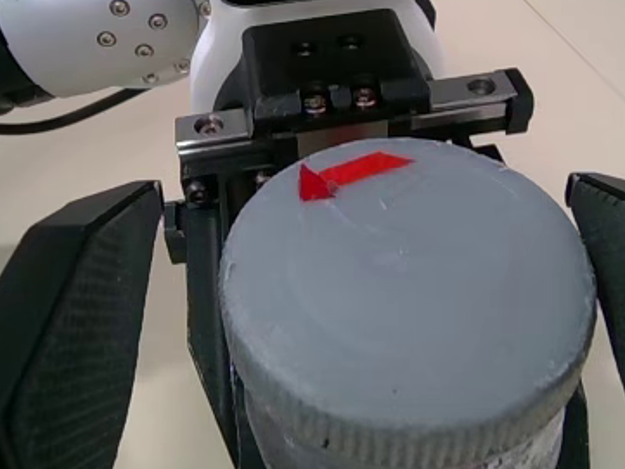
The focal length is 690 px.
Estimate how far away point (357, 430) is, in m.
0.073
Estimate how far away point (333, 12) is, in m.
0.153
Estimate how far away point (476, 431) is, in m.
0.074
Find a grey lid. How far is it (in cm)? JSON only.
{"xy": [407, 312], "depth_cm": 8.4}
